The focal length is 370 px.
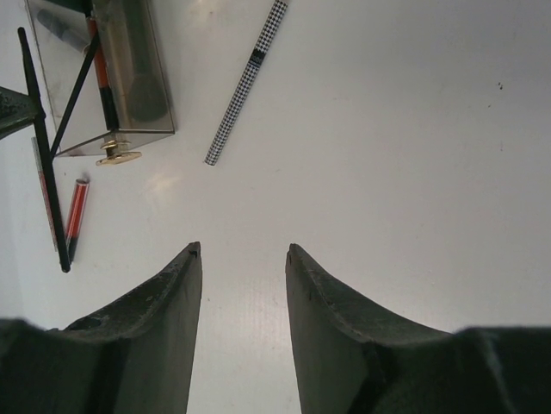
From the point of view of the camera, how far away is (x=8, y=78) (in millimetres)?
426

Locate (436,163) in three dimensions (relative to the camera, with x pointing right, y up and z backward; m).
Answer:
(0.096, 0.026, -0.231)

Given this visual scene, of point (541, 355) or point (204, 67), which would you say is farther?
point (204, 67)

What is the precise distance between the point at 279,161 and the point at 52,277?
1.103 ft

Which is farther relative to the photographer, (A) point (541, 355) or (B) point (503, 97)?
(B) point (503, 97)

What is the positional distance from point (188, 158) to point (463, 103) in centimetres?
20.7

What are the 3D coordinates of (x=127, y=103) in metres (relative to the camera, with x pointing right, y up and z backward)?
(-0.124, 0.086, -0.303)

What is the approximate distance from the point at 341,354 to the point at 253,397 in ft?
0.942

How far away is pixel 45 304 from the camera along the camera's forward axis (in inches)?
17.60

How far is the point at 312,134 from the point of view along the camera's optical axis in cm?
26.4

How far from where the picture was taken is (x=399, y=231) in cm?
24.5

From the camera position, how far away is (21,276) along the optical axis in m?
0.465

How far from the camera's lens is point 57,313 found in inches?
17.20

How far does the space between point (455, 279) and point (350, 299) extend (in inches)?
6.66

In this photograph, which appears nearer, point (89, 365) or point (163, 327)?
point (89, 365)

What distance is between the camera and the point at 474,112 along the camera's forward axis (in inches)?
8.63

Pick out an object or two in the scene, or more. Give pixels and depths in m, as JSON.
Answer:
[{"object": "checkered pencil", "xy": [245, 82], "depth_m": 0.276}]

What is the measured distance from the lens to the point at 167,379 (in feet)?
0.261
